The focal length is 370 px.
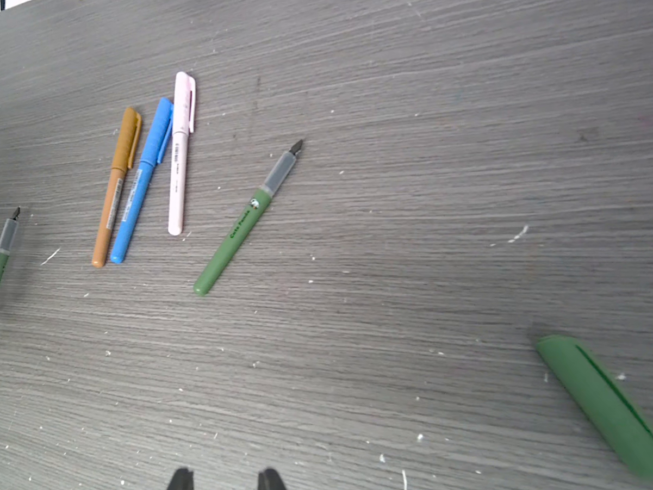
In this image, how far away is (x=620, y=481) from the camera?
18.2 centimetres

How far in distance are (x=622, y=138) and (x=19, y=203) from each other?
46.3cm

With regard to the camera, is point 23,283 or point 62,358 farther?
point 23,283

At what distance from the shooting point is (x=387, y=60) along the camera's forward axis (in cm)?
28.2

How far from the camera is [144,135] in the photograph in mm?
306

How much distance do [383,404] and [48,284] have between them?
28.5 centimetres

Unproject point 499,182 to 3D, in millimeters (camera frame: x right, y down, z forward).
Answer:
(90, -31, 237)

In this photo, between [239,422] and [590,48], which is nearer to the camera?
[239,422]

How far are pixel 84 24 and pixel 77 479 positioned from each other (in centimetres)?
45.1

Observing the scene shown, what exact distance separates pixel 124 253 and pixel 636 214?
0.30 meters

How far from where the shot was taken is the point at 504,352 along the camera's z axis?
0.673ft

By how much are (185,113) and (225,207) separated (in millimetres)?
91

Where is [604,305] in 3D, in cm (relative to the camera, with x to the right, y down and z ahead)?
(12.3, 2.8, 20.7)

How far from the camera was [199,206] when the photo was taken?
0.886 ft

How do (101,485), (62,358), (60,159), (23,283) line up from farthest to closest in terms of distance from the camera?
(60,159)
(23,283)
(62,358)
(101,485)

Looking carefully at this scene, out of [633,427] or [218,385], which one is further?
[218,385]

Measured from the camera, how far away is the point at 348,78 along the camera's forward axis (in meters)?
0.28

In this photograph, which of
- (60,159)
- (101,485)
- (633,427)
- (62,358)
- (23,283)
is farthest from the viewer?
(60,159)

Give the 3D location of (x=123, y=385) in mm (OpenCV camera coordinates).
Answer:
(-145, 94, 230)

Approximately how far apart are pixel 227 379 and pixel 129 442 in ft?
0.27

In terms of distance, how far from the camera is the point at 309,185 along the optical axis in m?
0.26

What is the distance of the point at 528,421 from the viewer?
19.3 cm

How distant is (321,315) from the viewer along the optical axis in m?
0.23
